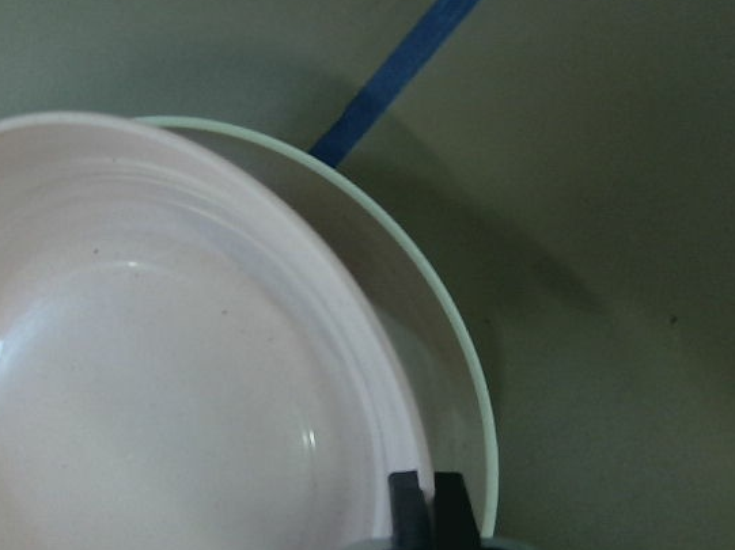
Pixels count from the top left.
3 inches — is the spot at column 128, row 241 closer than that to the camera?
nope
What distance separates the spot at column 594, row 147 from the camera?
7 inches
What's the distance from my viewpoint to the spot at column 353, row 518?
7 inches
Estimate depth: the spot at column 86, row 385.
8 inches
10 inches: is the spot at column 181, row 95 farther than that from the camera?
nope
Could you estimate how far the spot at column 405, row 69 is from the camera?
8 inches
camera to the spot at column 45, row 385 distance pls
8 inches
